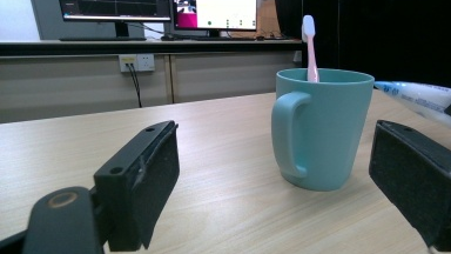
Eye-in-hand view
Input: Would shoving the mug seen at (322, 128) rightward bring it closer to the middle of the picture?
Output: no
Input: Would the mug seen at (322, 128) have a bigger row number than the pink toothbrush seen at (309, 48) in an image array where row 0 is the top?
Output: yes
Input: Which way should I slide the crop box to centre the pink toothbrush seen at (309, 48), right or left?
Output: right
